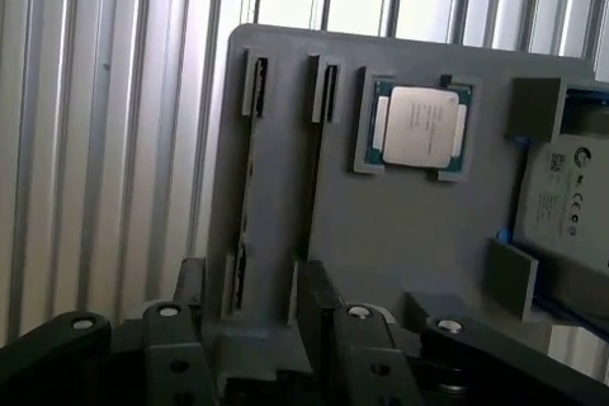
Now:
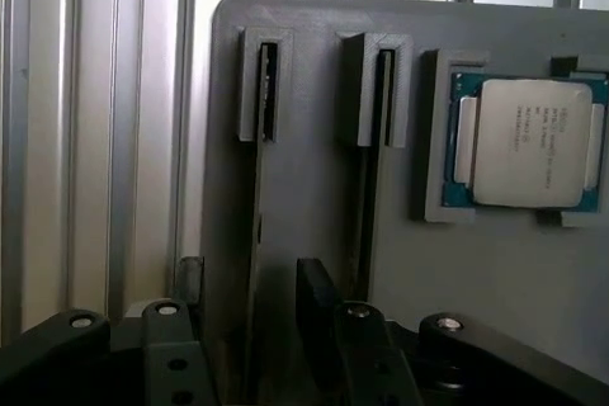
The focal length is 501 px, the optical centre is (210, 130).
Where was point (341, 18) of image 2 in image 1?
[309, 43]
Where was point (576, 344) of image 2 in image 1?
[448, 257]
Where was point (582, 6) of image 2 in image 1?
[465, 43]
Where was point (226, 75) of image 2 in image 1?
[235, 76]
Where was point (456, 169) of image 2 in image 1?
[374, 140]
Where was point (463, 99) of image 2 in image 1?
[380, 98]
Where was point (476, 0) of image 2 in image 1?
[396, 35]
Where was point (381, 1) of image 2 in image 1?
[333, 34]
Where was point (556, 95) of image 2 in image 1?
[436, 98]
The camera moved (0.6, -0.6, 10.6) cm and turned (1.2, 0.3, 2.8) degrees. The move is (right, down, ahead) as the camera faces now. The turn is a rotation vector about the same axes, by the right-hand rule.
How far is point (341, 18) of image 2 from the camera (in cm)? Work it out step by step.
In image 1: (309, 43)
Lens distortion: small
Corrected for the turn = (309, 43) rotated by (-1.2, -0.3, -2.8) degrees = (302, 49)
Disparity in x = 302 - 341 = -39 px
Pixels from centre = 302 - 210 = 92 px
Depth = (focal length * move right - pixels from centre * move ahead) / disparity = (501 * 0.6 - 92 * 10.6) / (-39) = (300.6 - 975.2) / (-39) = -674.6 / (-39) = 17.3 cm
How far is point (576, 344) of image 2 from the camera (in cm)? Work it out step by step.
In image 1: (448, 257)
Lens distortion: small
Corrected for the turn = (448, 257) rotated by (-1.2, -0.3, -2.8) degrees = (452, 256)
Disparity in x = 452 - 576 = -124 px
Pixels from centre = 452 - 210 = 242 px
Depth = (focal length * move right - pixels from centre * move ahead) / disparity = (501 * 0.6 - 242 * 10.6) / (-124) = (300.6 - 2565.2) / (-124) = -2264.6 / (-124) = 18.3 cm
